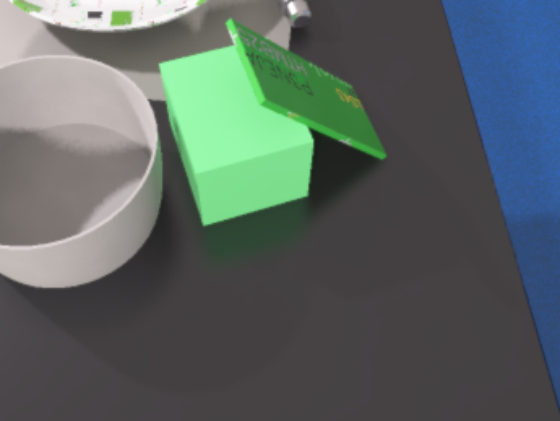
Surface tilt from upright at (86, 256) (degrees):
3
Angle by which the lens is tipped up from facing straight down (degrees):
29
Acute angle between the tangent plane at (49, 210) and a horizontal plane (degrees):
0
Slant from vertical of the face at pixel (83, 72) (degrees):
1
